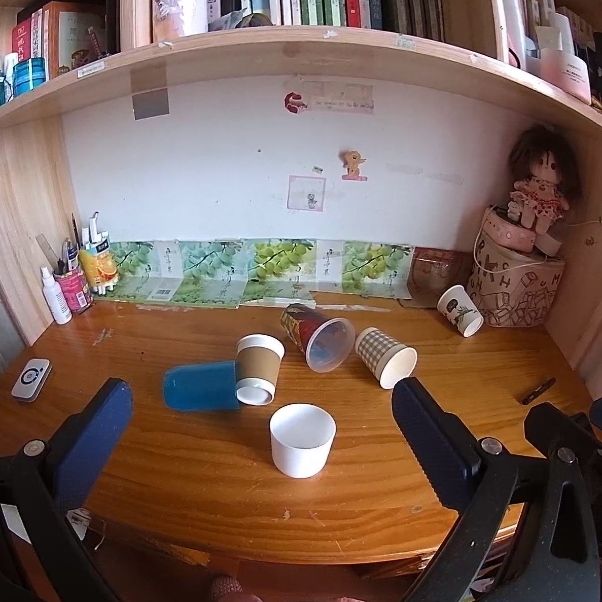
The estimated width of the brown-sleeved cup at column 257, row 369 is 6.0 centimeters.
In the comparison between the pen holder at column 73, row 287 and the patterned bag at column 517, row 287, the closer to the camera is the patterned bag.
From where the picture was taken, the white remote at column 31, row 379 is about 43.1 centimeters away.
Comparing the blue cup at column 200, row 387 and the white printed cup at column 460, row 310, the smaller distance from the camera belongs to the blue cup.
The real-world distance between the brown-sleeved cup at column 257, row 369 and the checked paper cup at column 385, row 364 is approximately 17.9 centimeters.
